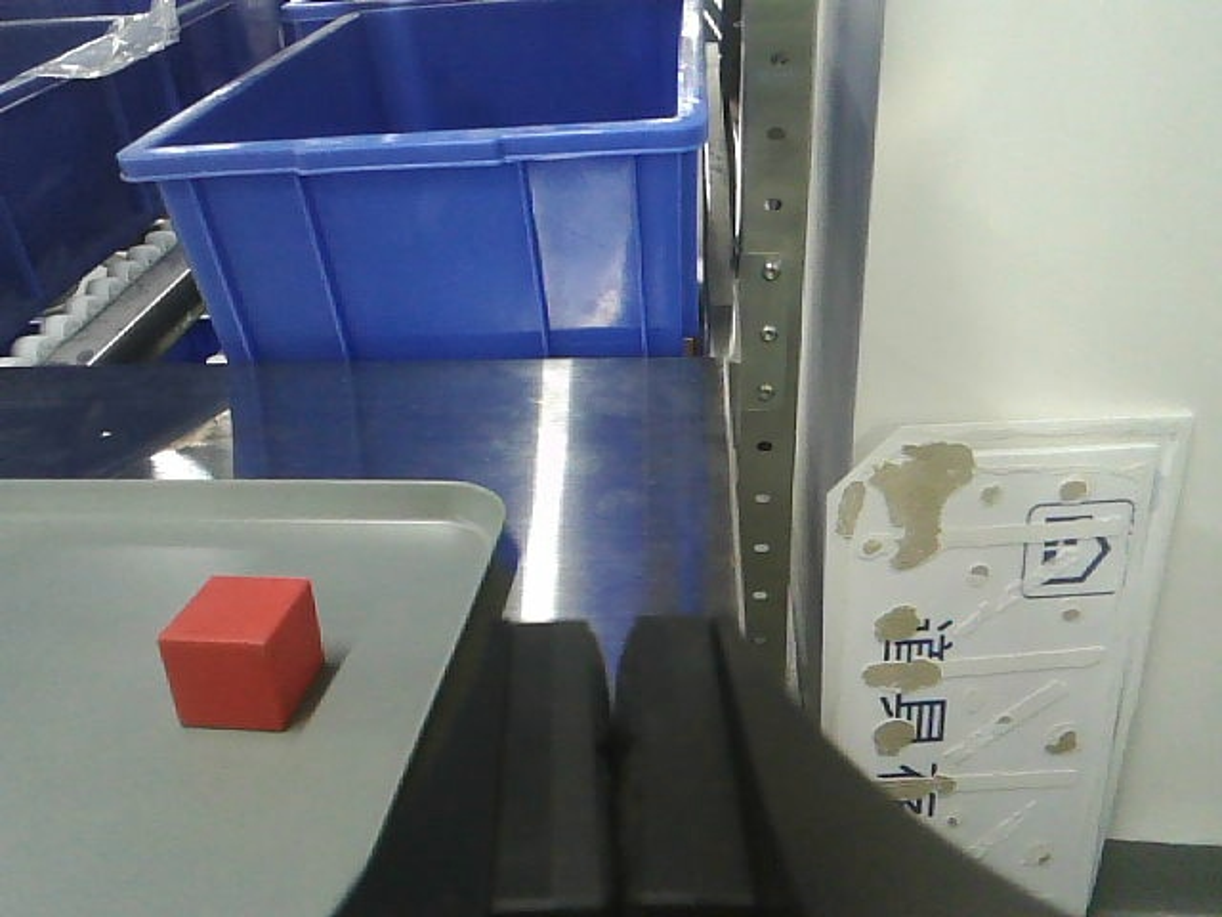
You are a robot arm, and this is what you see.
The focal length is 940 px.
How wide do my fingers need to spread to hold the red block at x=239, y=652? A rough figure will do.
Answer: 5cm
How far is the white wall panel at x=993, y=633 from me, looking through this camera? A rough figure will do.
Answer: 91cm
distance from camera to the red block at x=239, y=652? A rough figure will do.
Answer: 31cm
